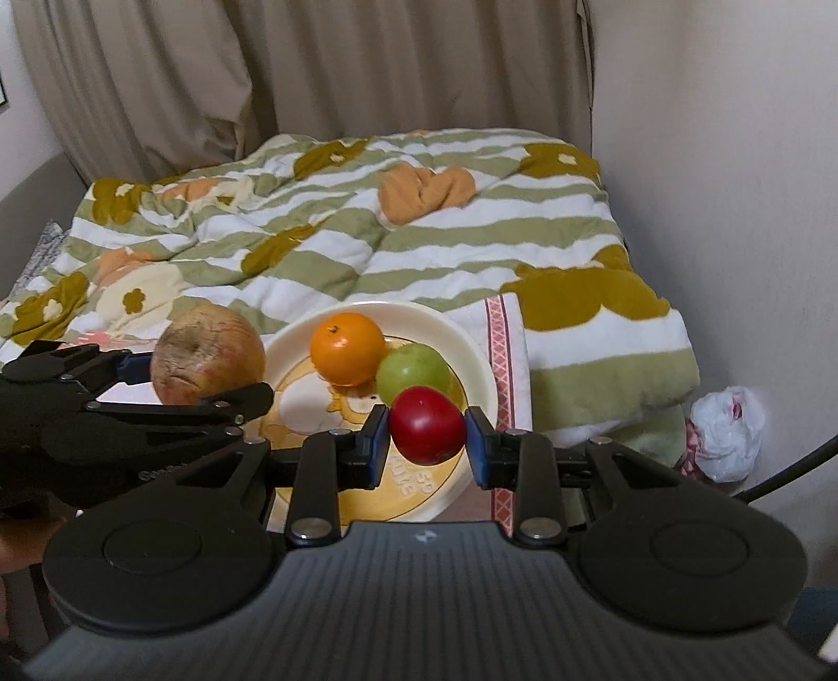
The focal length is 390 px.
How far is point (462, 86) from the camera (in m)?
1.138
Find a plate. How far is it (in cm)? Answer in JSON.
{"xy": [411, 493], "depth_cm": 24.0}
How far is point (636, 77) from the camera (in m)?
0.689
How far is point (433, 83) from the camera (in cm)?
112.8
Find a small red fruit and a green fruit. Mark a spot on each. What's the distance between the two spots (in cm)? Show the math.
Small red fruit: at (426, 424), depth ≈ 13.1 cm
Green fruit: at (411, 365), depth ≈ 25.7 cm
Offset in the image plane ≈ 1.1 cm
Depth offset = 25.7 - 13.1 = 12.6 cm
Distance = √(offset in the image plane² + depth offset²) = √(1.1² + 12.6²) = 12.6 cm
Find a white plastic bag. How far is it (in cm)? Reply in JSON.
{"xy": [728, 419], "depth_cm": 47.4}
